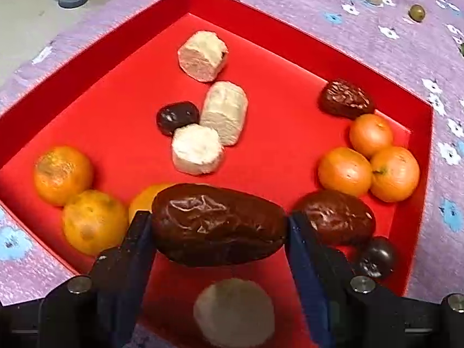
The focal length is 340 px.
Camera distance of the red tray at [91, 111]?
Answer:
8.4 in
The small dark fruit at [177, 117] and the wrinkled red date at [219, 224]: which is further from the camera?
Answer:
the small dark fruit
